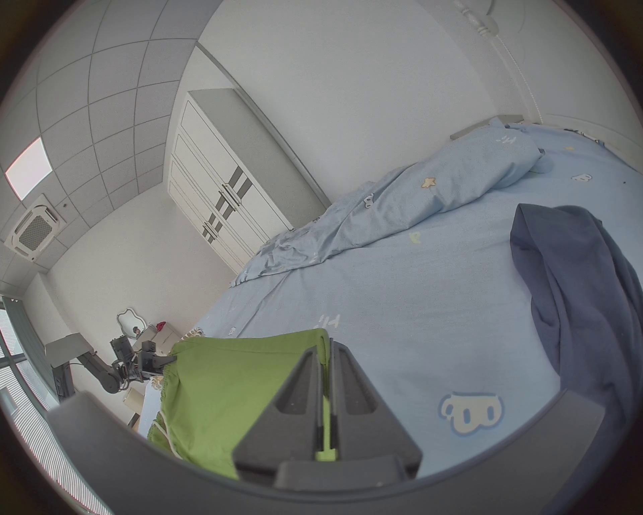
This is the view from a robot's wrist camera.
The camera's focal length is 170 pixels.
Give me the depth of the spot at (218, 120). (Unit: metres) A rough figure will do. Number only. 1.0
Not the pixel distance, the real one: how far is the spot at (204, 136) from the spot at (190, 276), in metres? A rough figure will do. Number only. 2.5
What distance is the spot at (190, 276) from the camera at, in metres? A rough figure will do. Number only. 2.7
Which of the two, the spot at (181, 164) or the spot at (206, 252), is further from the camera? spot at (206, 252)
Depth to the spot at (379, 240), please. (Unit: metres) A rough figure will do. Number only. 0.4
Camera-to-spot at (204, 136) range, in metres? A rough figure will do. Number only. 1.1
